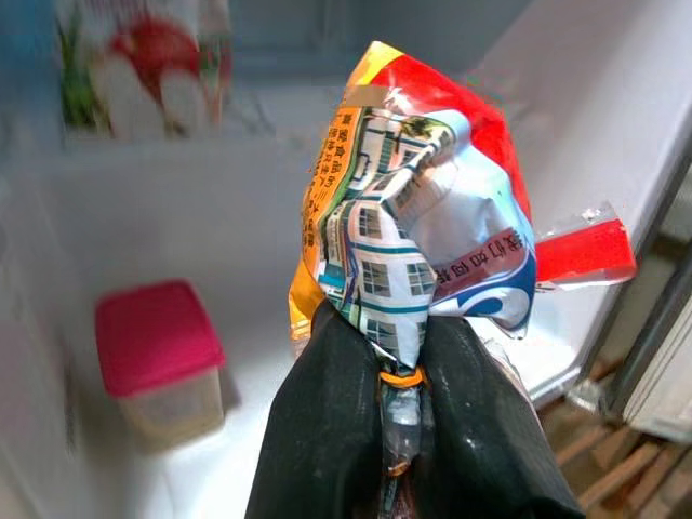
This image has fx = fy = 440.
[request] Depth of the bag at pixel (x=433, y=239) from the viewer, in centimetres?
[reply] I'd estimate 7.4 cm.
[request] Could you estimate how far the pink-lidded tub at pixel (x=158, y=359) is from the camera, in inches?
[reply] It's roughly 10.1 in from the lens.
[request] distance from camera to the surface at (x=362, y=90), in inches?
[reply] 3.1 in.
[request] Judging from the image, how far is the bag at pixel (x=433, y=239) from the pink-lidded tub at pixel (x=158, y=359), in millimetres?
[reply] The distance is about 232 mm.
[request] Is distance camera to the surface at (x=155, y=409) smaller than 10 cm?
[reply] No
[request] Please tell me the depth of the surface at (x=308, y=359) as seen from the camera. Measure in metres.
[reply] 0.068 m from the camera.
